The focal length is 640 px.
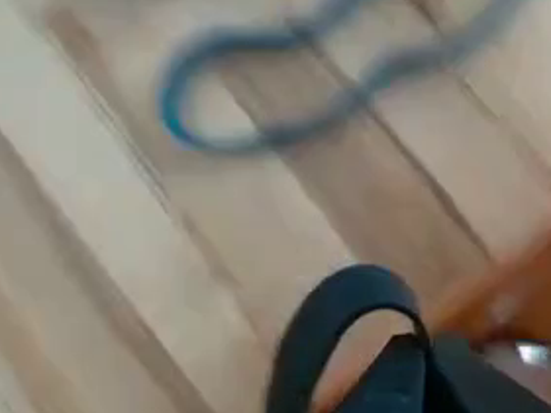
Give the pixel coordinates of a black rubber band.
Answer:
(318,341)

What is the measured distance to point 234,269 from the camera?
265mm

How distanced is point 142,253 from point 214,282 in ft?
0.109

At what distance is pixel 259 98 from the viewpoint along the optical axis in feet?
0.857

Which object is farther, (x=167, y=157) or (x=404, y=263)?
(x=167, y=157)

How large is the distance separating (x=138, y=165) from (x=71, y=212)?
0.117 ft

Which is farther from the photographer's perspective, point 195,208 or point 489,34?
point 195,208

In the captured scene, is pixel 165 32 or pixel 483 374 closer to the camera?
pixel 483 374

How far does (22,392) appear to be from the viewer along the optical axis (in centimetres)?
28.9

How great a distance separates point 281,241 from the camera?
0.260 metres

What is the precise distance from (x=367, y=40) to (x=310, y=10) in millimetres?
25

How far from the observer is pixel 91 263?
0.281 m

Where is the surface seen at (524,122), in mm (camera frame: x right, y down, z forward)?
(96, -33, 236)

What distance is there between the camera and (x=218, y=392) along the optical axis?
10.52 inches

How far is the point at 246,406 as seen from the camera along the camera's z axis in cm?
26.4

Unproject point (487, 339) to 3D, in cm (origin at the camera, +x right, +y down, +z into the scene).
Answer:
(8.3, 5.2, 23.6)

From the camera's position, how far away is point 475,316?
23.6cm
